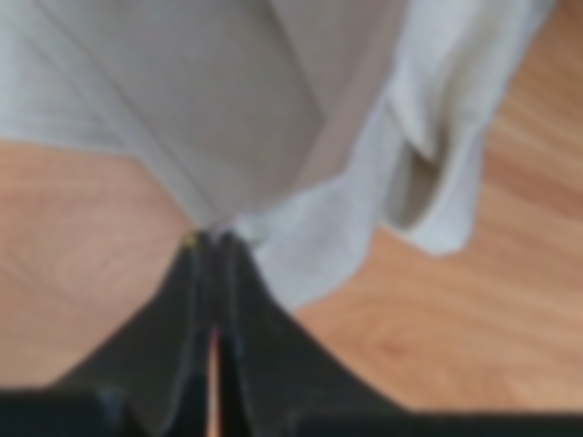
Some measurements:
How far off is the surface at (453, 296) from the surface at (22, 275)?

7.6 in

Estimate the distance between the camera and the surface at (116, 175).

10.4 in

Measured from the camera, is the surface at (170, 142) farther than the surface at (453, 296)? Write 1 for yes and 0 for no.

0

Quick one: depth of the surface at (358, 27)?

9.0 in

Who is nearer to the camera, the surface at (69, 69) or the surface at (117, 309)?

the surface at (69, 69)

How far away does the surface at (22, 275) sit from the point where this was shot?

10.4 in

